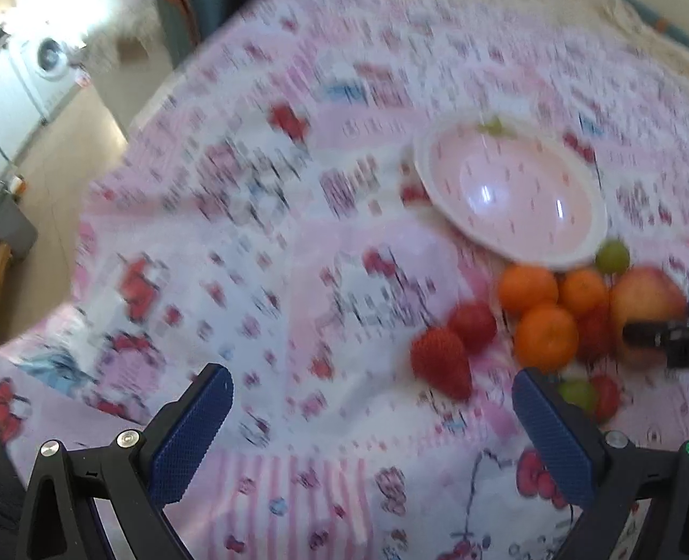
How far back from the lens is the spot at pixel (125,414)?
14.1 cm

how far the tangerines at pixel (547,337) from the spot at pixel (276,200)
22.4 cm

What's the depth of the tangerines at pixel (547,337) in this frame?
16.6 cm

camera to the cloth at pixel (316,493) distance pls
14.4 cm

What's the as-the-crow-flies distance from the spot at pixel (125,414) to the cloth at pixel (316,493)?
11.1 cm

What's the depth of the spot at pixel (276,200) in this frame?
26.4 cm

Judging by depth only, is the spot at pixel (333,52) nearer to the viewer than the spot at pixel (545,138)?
No

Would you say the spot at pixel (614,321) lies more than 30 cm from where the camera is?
No

